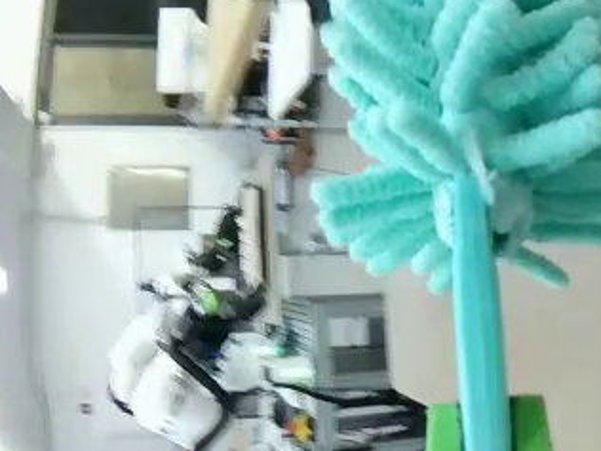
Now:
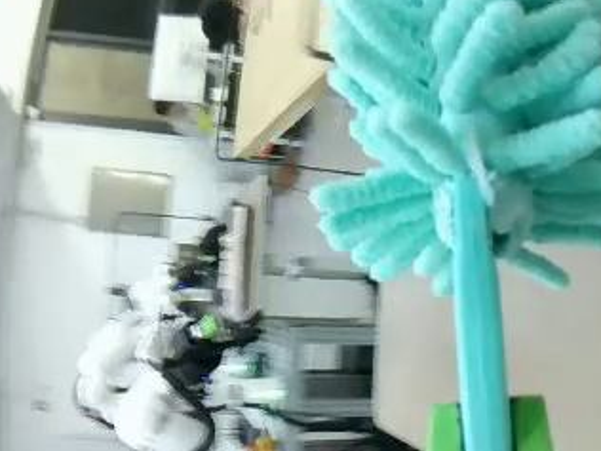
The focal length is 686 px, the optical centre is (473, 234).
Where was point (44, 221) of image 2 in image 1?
[67, 224]
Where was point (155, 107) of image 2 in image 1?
[165, 101]
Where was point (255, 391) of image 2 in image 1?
[284, 370]
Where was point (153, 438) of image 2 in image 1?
[170, 420]
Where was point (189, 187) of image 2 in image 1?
[206, 177]
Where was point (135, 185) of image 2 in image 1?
[154, 180]
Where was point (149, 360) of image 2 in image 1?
[158, 342]
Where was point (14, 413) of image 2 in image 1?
[57, 417]
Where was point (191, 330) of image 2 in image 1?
[193, 307]
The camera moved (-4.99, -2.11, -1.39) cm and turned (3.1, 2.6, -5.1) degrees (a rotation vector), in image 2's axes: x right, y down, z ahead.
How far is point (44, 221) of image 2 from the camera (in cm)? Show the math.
Match in image 1: (67, 224)
Lens distortion: too large to triangulate
Estimated depth ~ 492.7 cm
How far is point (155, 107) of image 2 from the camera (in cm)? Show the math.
Match in image 1: (165, 101)
Lens distortion: too large to triangulate
Estimated depth ~ 533.4 cm
